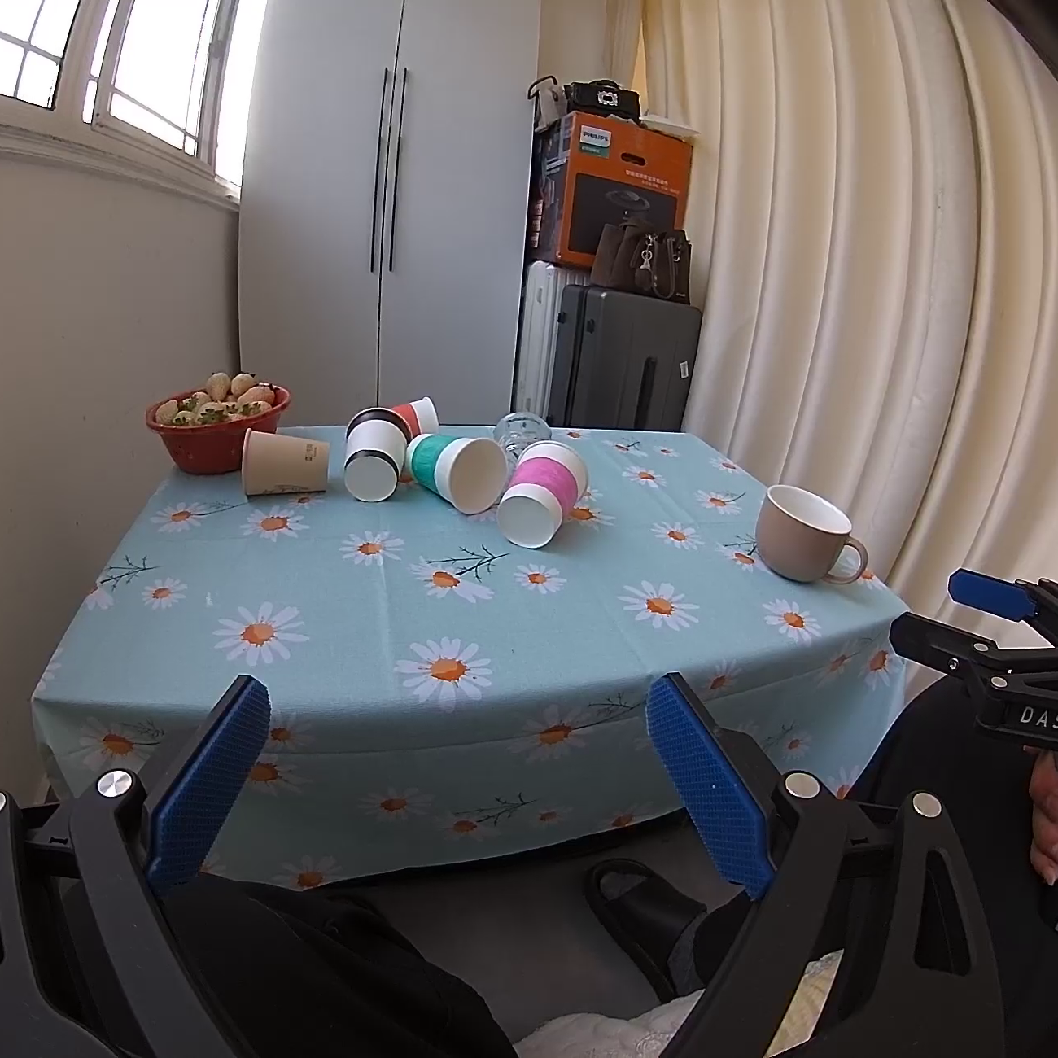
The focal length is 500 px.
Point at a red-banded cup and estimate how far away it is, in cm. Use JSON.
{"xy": [419, 416], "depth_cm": 57.1}
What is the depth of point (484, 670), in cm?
31.5
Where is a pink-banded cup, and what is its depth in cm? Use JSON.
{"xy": [541, 495], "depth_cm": 42.3}
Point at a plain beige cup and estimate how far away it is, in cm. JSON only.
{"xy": [283, 475], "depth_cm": 48.0}
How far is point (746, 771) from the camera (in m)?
0.070
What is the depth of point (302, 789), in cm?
30.8
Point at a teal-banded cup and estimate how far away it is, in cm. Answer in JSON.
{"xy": [457, 470], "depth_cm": 46.6}
